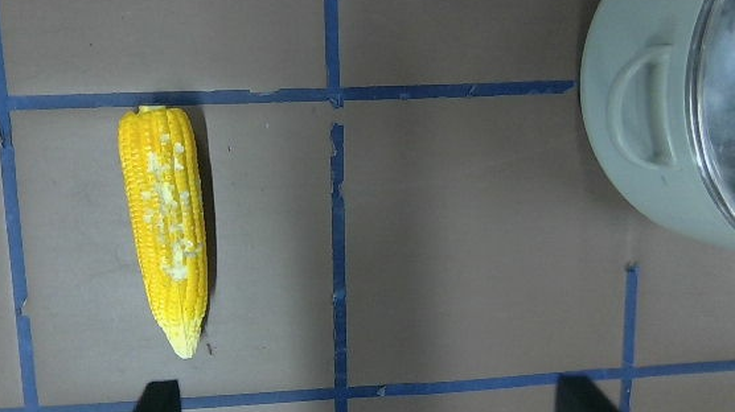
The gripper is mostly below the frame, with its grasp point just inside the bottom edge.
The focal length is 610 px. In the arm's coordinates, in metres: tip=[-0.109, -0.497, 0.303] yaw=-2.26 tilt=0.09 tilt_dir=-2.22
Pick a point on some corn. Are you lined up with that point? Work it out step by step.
Corn: at (157, 149)
Where the gripper would land: (298, 205)
Error right in the image ~ -0.094 m
Error up in the image ~ 0.048 m
Image right, in the arm's axes = (cos(yaw), sin(yaw)) = (cos(-2.26), sin(-2.26)) = (-0.636, -0.772)
Image up, in the arm's axes = (-sin(yaw), cos(yaw)) = (0.772, -0.636)
Move = error right * image right + error up * image up = -0.094 * (-0.636, -0.772) + 0.048 * (0.772, -0.636) = (0.097, 0.042) m
Goal = tip + move = (-0.109, -0.497) + (0.097, 0.042) = (-0.012, -0.455) m
Length of the move = sqrt(0.097**2 + 0.042**2) = 0.106 m
Lined up (within 0.02 m)? 0.106 >= 0.02, so no
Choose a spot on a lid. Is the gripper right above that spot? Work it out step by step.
Lid: at (713, 50)
Where the gripper would land: (298, 205)
Error right in the image ~ 0.225 m
Error up in the image ~ 0.100 m
Image right, in the arm's axes = (cos(yaw), sin(yaw)) = (cos(-2.26), sin(-2.26)) = (-0.636, -0.772)
Image up, in the arm's axes = (-sin(yaw), cos(yaw)) = (0.772, -0.636)
Move = error right * image right + error up * image up = 0.225 * (-0.636, -0.772) + 0.100 * (0.772, -0.636) = (-0.066, -0.237) m
Goal = tip + move = (-0.109, -0.497) + (-0.066, -0.237) = (-0.175, -0.734) m
Length of the move = sqrt((-0.066)**2 + (-0.237)**2) = 0.246 m
Lined up (within 0.02 m)? 0.246 >= 0.02, so no
